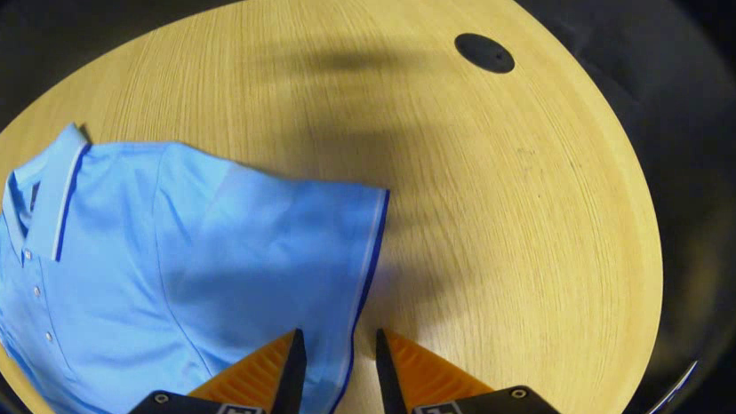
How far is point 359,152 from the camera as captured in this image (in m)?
0.156

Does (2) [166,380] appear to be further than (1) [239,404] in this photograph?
Yes

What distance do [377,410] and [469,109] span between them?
0.707 feet

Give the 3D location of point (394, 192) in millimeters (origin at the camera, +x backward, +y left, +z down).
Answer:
(-153, -14, -9)

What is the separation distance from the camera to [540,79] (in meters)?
0.185

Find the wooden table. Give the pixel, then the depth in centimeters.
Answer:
(493,222), 15.4 centimeters

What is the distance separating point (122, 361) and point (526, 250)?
26.4 centimetres

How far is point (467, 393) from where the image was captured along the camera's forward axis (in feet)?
0.256

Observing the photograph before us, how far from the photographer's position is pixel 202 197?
140 millimetres

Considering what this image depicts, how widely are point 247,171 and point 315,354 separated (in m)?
0.118

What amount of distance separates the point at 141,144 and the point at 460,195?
203mm

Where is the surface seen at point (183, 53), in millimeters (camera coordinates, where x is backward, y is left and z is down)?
(-162, 143, -143)

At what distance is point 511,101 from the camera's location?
0.573ft

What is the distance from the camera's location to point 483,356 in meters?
0.137

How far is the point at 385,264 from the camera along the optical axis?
0.472 ft

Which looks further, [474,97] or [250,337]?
[474,97]

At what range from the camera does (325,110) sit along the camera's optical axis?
6.29 inches
